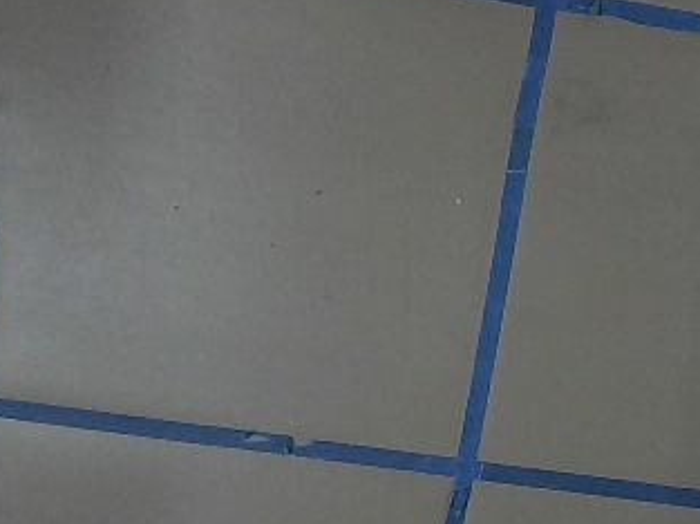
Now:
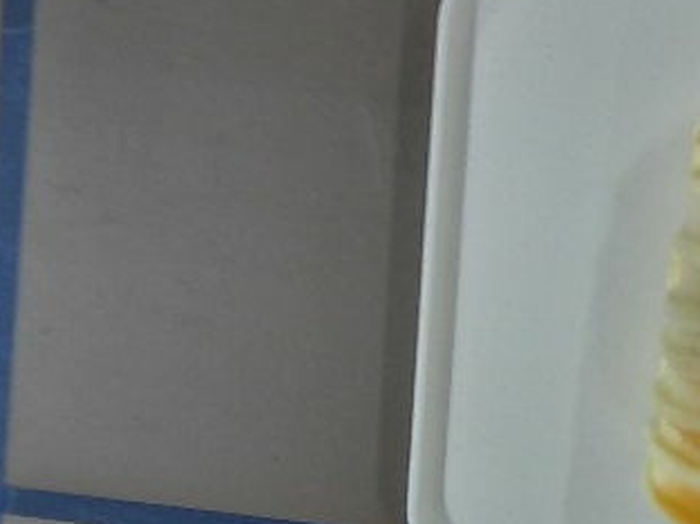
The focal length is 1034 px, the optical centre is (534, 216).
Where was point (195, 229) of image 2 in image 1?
[616, 298]
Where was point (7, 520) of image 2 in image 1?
[477, 484]
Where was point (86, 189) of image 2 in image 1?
[550, 272]
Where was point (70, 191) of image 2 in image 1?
[539, 273]
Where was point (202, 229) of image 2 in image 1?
[620, 298]
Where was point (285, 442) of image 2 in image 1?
[658, 433]
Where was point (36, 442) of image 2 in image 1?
[500, 433]
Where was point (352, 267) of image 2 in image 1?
out of view
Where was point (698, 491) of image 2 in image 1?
out of view
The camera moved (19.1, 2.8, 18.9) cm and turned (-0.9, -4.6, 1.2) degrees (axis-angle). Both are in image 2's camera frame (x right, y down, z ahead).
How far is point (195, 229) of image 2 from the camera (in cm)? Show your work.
Match in image 1: (616, 298)
Lens distortion: small
Without the rotation = (616, 298) rotated by (0.9, 4.6, -1.2) degrees = (702, 280)
Shift in x = 702 − 195 = 507 px
Pixels from centre = 702 − 534 = 168 px
Depth = (focal length × move right − pixels from centre × move ahead) / shift = (1034 × 19.1 − 168 × 18.9) / 507 = (19749.4 − 3175.2) / 507 = 16574.2 / 507 = 32.7 cm
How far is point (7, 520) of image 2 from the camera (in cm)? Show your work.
Match in image 1: (477, 484)
Lens distortion: small
Without the rotation = (477, 484) rotated by (0.9, 4.6, -1.2) degrees = (566, 467)
Shift in x = 566 − 7 = 559 px
Pixels from centre = 566 − 534 = 32 px
Depth = (focal length × move right − pixels from centre × move ahead) / shift = (1034 × 19.1 − 32 × 18.9) / 559 = (19749.4 − 604.8) / 559 = 19144.6 / 559 = 34.2 cm
